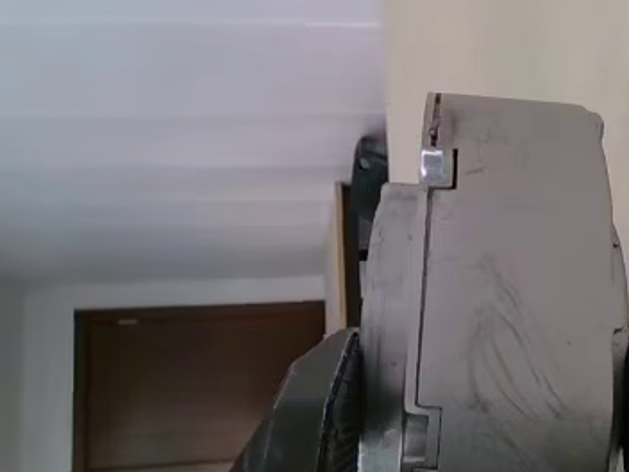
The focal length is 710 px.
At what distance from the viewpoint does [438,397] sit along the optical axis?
0.269ft

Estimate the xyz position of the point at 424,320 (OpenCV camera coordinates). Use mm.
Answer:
(14, 10, 86)

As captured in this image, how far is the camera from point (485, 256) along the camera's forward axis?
8.9 cm

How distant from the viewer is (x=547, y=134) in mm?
97

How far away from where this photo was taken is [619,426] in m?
0.08

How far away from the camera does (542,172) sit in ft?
0.31

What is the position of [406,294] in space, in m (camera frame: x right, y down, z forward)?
(0.012, 0.008, 0.091)

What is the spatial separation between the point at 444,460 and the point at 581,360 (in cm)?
2.0

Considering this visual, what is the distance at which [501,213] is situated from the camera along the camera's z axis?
0.09 m

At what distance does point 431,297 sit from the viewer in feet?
0.29

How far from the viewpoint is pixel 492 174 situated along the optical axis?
0.310ft

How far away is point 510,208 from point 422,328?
0.067 feet

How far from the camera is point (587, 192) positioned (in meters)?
0.09

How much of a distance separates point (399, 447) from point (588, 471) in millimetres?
23

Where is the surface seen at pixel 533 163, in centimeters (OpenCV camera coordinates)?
(3.0, -1.0, 9.5)
